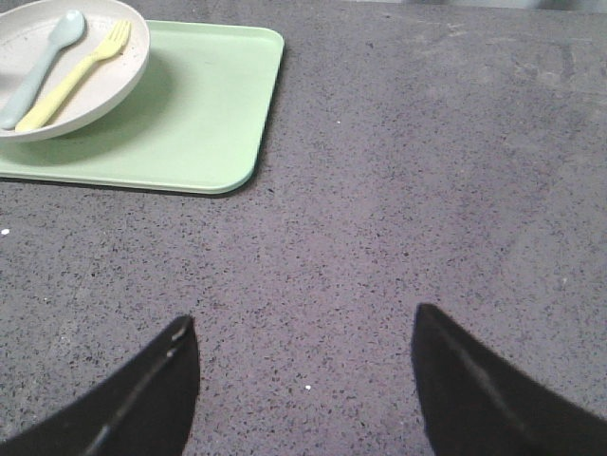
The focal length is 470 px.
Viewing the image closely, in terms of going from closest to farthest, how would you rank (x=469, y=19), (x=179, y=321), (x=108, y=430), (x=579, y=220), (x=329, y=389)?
(x=108, y=430) < (x=179, y=321) < (x=329, y=389) < (x=579, y=220) < (x=469, y=19)

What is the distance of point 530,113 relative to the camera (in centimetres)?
46.6

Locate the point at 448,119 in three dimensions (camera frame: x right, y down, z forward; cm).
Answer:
(14.5, -9.6, 46.1)

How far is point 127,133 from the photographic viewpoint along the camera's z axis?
446mm

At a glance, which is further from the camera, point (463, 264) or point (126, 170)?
point (126, 170)

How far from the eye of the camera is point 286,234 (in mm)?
368

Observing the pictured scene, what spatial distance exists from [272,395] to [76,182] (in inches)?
9.86

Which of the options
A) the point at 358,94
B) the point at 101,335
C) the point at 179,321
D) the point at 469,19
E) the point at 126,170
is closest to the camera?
the point at 179,321

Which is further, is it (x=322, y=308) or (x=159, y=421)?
(x=322, y=308)

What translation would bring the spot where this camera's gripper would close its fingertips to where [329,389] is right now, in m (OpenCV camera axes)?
(0.015, 0.074, 0.173)

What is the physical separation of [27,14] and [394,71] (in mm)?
406

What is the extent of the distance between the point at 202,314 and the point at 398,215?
0.567 ft

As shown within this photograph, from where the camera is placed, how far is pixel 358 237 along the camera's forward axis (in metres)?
0.366

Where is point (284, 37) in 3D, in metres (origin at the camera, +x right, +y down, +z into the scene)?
(-0.020, -0.215, 0.563)

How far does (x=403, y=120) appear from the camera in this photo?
18.11 inches

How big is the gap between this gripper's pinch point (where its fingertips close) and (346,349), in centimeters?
19.9

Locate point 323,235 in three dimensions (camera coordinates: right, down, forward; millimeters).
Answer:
(18, 14, 368)

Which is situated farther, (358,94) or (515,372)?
(358,94)

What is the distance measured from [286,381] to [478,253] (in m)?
0.174

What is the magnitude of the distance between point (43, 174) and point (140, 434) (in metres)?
0.383

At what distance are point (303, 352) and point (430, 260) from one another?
120 mm

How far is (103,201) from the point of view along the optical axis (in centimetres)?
39.0

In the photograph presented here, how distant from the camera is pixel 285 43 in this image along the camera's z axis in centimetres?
55.5

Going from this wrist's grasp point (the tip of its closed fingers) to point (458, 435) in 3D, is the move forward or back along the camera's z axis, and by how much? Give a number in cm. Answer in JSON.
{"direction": "back", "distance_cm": 2.9}

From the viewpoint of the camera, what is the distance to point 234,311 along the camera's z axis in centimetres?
32.4

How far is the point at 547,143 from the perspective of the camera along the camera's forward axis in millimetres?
436

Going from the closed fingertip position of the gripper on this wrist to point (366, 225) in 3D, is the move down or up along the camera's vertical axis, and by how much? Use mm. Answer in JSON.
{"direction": "up", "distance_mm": 25}
